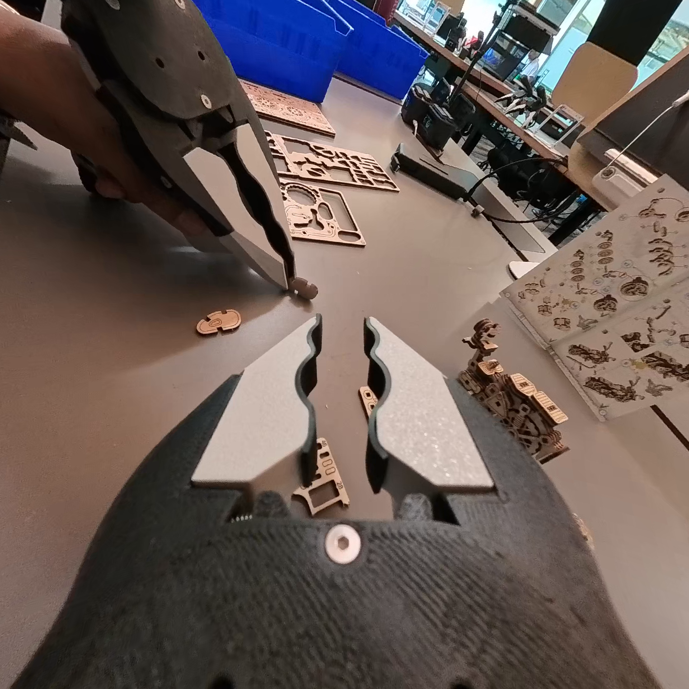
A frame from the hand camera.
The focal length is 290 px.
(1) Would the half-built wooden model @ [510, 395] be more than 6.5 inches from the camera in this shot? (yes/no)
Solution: yes
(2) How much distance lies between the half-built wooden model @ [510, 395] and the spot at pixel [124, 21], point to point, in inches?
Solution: 11.4 inches
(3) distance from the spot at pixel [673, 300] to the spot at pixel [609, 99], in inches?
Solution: 70.1 inches
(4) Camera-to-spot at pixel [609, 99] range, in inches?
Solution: 52.5 inches
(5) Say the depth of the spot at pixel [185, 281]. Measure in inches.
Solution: 7.8 inches
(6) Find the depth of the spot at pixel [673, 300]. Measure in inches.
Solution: 10.5 inches
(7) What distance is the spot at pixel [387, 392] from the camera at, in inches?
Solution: 3.5 inches
